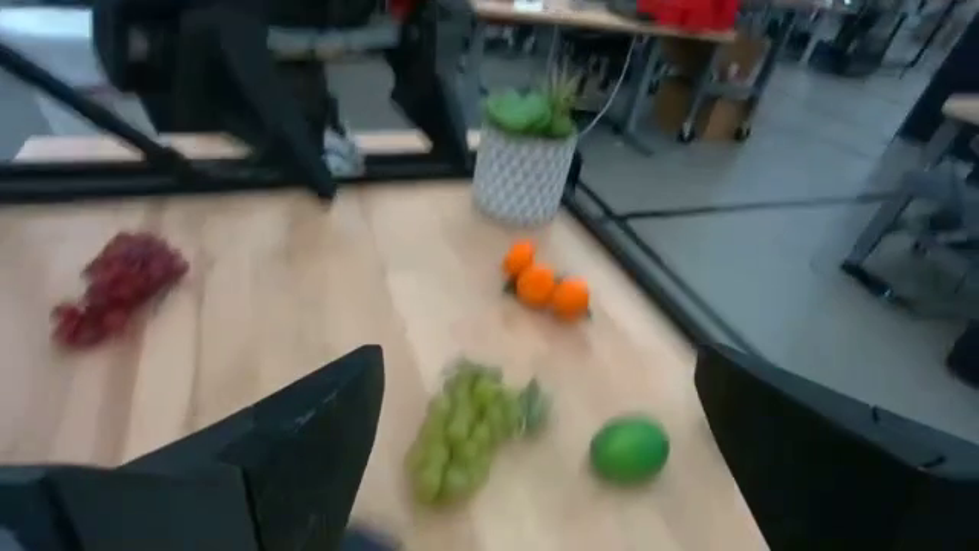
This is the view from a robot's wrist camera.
width of the green lime at [630, 443] (meters)?
Answer: roughly 0.062 m
i need the depth for the green lime at [630, 443]
Use meters.
Answer: roughly 0.389 m
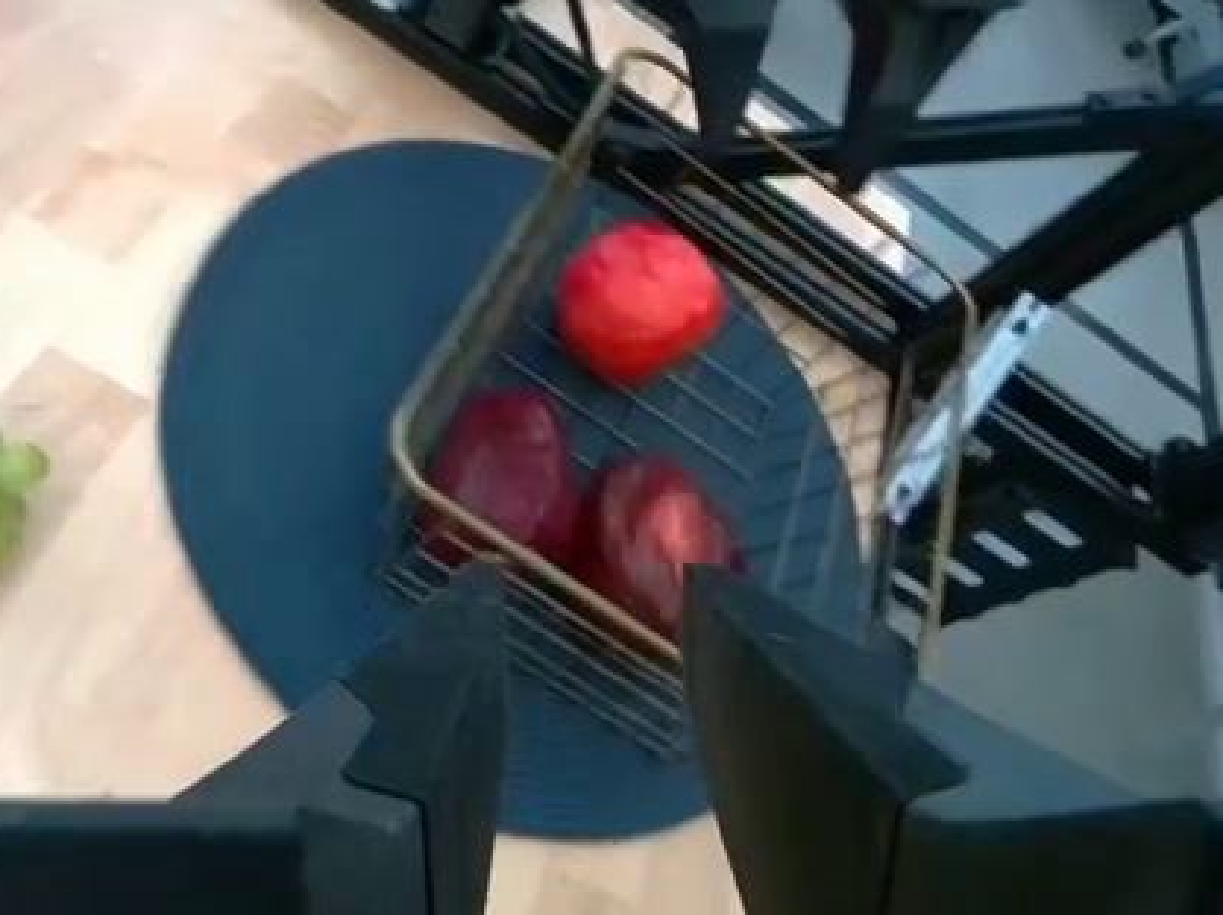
width of the fruit at [643, 288] (meters)?
Answer: roughly 0.080 m
i need the depth for the fruit at [643, 288]
Use meters.
Answer: roughly 0.458 m
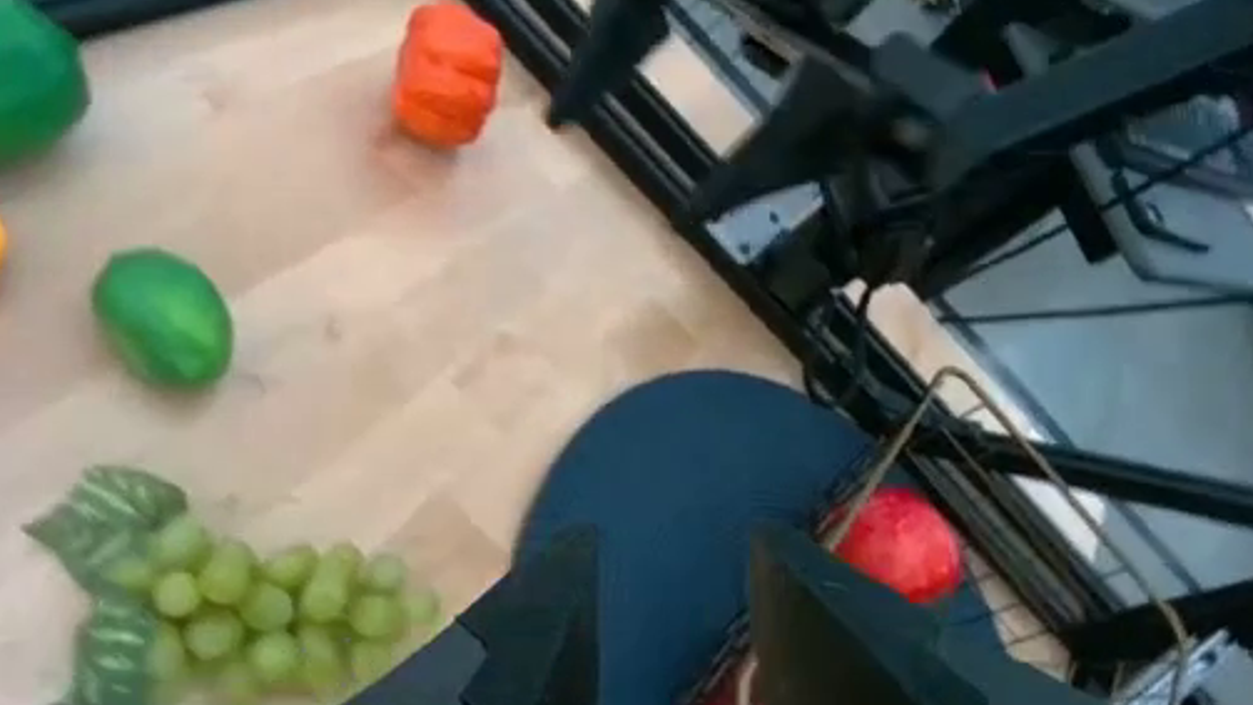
i need the depth for the red apple at [898, 546]
Use meters.
Answer: roughly 0.460 m
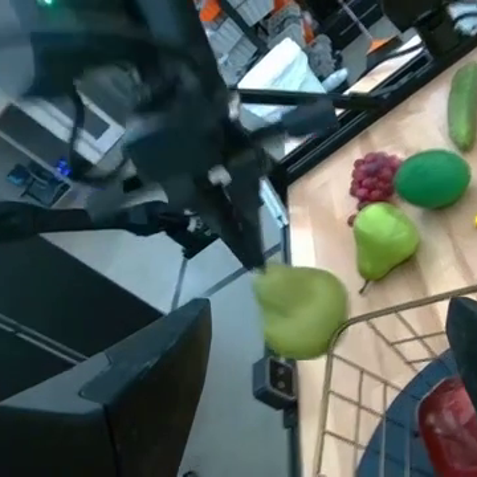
i need the depth for the green pear at [301, 293]
Use meters.
Answer: roughly 0.329 m
